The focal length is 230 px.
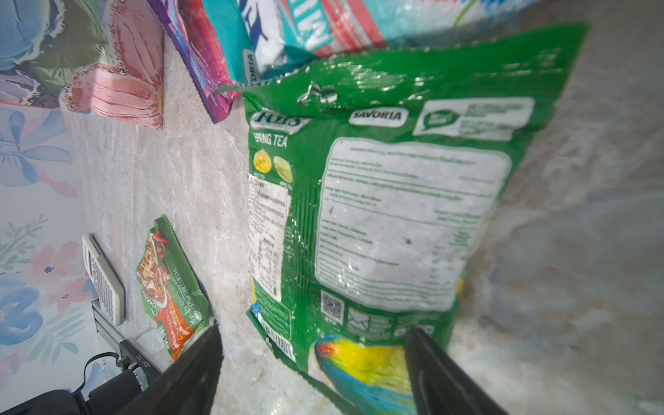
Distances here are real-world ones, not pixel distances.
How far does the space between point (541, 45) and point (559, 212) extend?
5.4cm

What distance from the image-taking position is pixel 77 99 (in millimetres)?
186

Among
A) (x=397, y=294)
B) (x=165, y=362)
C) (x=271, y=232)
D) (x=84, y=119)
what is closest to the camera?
(x=397, y=294)

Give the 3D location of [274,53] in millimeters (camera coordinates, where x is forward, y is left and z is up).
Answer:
(96, 17, 60)

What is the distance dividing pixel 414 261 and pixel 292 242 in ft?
0.179

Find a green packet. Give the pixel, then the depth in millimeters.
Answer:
(377, 215), 86 millimeters

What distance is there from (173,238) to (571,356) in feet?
0.980

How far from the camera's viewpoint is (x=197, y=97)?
193mm

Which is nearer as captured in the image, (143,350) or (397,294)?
(397,294)

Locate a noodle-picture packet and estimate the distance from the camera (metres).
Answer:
[168,284], 0.241 metres

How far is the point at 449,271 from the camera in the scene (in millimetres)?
83

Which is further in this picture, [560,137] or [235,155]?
[235,155]

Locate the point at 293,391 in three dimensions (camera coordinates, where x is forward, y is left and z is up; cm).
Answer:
(17.9, 1.6, -13.2)

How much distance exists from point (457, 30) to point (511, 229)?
0.071m

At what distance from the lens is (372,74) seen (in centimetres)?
8.2

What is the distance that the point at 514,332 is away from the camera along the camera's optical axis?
95 mm

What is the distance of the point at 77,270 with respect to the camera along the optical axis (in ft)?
1.761

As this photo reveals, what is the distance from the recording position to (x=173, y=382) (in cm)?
6.6

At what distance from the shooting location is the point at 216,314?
0.750 feet
